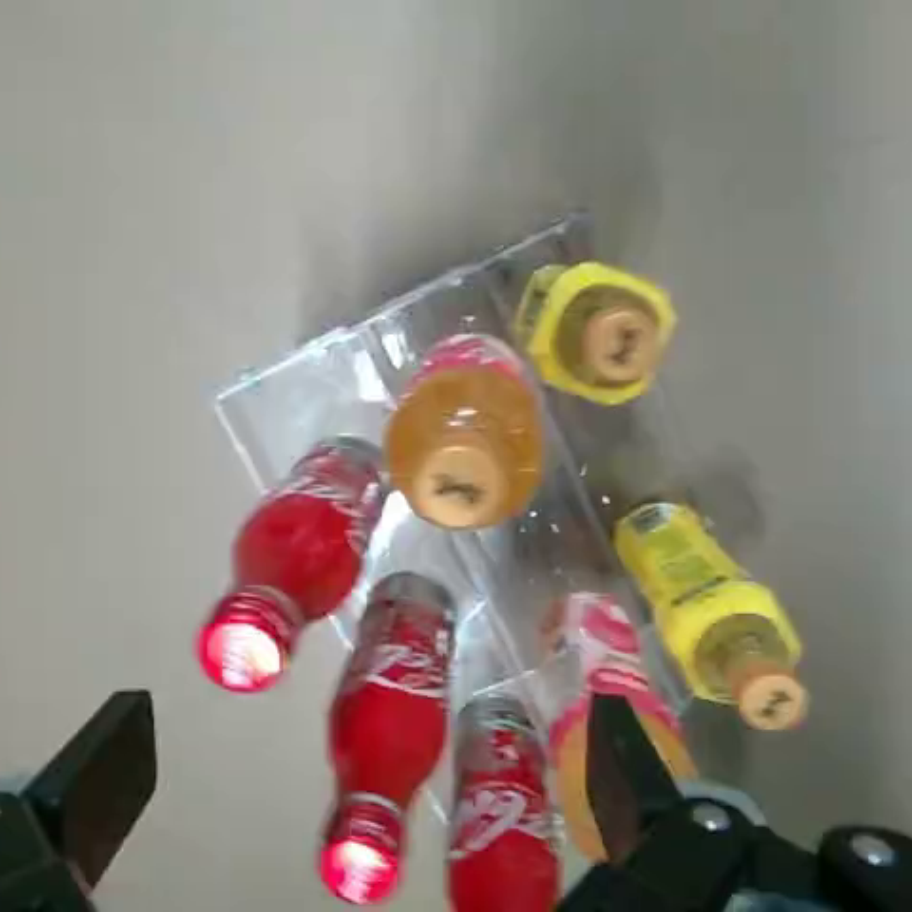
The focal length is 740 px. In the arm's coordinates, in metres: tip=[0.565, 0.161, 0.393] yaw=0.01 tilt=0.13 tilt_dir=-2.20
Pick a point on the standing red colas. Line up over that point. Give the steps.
Standing red colas: at (390, 705)
Spot straight below the gripper: (454, 413)
Gap right in the picture ≈ -0.015 m
Gap up in the picture ≈ -0.075 m
Picture right, in the arm's axes = (cos(yaw), sin(yaw)) = (cos(0.01), sin(0.01)) = (1.000, 0.010)
Picture up, in the arm's axes = (-sin(yaw), cos(yaw)) = (-0.010, 1.000)
Move = gap right × picture right + gap up × picture up = -0.015 × (1.000, 0.010) + (-0.075) × (-0.010, 1.000) = (-0.014, -0.075) m
Goal = tip + move = (0.565, 0.161) + (-0.014, -0.075) = (0.551, 0.086) m
Length of the move = √((-0.014)² + (-0.075)²) = 0.076 m
Lined up before moving (within 0.02 m)? 0.076 ≥ 0.02, so no
